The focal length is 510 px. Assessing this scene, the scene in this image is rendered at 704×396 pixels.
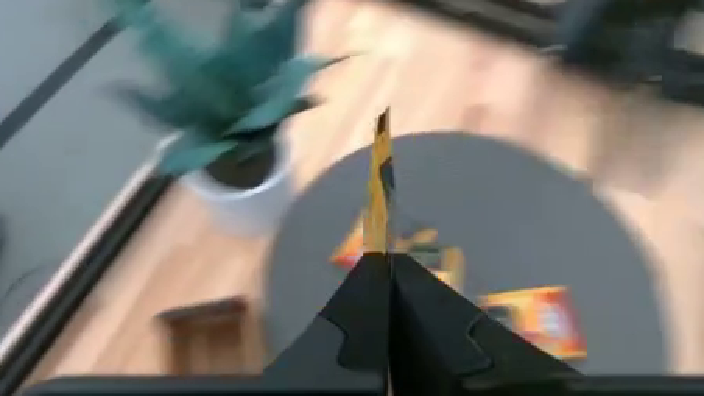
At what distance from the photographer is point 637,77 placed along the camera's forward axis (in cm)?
60.7

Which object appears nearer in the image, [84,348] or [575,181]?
[84,348]

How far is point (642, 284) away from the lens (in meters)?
0.483

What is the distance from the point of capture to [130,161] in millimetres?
1485

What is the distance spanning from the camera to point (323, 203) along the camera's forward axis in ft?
1.672

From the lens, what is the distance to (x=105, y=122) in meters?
1.552

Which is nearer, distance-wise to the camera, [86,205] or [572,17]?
[572,17]

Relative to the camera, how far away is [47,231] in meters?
1.359

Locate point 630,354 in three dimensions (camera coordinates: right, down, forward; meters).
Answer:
(0.245, 0.138, 0.449)

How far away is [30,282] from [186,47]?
1211mm

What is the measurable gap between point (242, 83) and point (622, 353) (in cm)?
39.9

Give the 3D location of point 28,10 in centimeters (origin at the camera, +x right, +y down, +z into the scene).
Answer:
(-117.9, -68.4, 178.8)

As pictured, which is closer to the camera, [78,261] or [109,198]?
[78,261]

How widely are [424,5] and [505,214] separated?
0.310 meters

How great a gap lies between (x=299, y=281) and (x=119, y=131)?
50.99 inches

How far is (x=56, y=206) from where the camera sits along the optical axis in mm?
1398

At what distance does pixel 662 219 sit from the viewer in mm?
521

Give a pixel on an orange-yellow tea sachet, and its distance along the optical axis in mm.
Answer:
[382, 180], 120 mm
